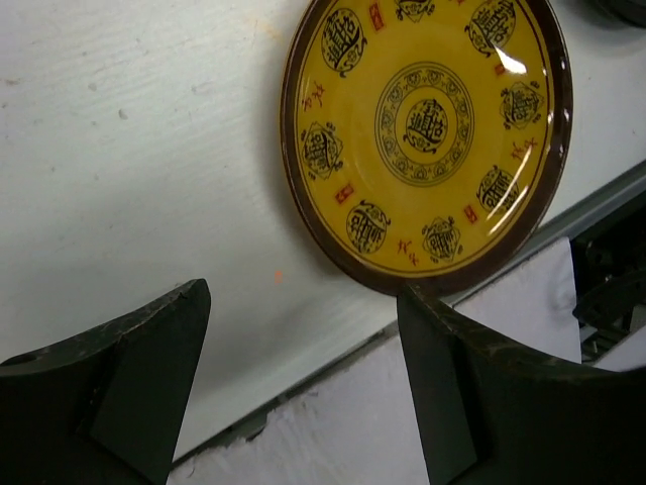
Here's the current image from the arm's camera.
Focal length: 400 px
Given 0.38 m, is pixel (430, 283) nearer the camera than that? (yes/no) yes
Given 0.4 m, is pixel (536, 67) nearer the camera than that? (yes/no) yes
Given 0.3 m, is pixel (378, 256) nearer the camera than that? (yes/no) yes
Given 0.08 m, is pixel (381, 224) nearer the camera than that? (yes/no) no
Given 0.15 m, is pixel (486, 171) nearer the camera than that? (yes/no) no
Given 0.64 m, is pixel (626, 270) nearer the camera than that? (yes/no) yes
